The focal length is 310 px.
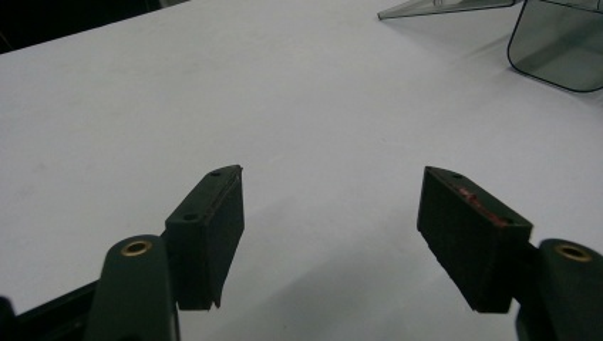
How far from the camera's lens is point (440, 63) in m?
0.229

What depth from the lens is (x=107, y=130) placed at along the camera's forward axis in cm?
20.7

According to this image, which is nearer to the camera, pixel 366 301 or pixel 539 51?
pixel 366 301

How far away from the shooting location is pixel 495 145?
166 mm

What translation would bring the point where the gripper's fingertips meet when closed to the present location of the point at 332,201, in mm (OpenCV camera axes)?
(5, 7, 37)

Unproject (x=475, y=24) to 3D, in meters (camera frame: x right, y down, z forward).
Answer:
(0.152, -0.127, 0.267)

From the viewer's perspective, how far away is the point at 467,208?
7.5cm

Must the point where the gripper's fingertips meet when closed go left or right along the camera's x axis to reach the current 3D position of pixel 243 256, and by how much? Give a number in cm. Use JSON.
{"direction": "left", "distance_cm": 3.5}

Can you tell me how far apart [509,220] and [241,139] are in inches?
5.86

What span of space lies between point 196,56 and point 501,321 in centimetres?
27.6

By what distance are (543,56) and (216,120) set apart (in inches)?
8.36

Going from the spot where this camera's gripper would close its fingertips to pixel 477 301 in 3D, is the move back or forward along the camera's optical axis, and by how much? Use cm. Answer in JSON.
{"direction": "back", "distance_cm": 4.2}

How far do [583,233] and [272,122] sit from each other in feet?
0.533

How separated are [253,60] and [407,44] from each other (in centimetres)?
12.7

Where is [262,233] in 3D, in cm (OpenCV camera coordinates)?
(-1.8, 2.9, 14.1)

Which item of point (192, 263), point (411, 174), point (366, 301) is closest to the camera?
point (192, 263)

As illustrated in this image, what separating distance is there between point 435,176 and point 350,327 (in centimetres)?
6.2

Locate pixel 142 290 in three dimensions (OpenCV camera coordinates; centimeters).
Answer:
(-2.9, 2.2, 5.5)

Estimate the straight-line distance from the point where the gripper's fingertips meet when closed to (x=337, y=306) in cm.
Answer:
4.4

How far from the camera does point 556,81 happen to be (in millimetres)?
195

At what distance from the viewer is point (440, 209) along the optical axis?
0.087 metres

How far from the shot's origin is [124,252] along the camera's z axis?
0.067m

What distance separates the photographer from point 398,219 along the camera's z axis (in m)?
0.140

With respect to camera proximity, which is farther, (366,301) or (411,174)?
(411,174)

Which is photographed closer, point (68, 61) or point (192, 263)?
point (192, 263)

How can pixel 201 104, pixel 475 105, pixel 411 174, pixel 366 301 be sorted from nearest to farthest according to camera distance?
1. pixel 366 301
2. pixel 411 174
3. pixel 475 105
4. pixel 201 104

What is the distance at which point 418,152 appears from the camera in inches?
6.58
